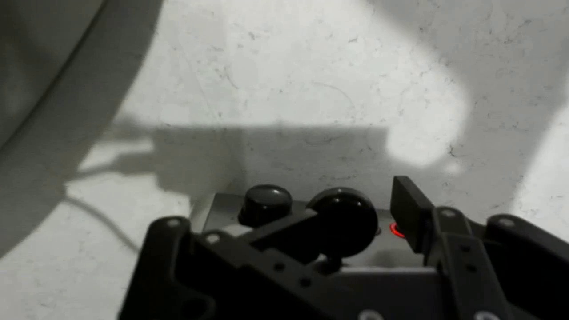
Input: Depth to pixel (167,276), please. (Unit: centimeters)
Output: Approximately 9.0 cm
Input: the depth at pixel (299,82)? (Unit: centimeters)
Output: Approximately 19.5 cm
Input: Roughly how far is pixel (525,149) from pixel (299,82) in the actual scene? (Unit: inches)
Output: Approximately 6.2 in
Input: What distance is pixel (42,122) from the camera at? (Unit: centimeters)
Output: Approximately 19.9 cm
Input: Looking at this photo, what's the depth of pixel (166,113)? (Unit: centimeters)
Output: Approximately 20.0 cm
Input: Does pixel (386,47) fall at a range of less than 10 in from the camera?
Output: Yes
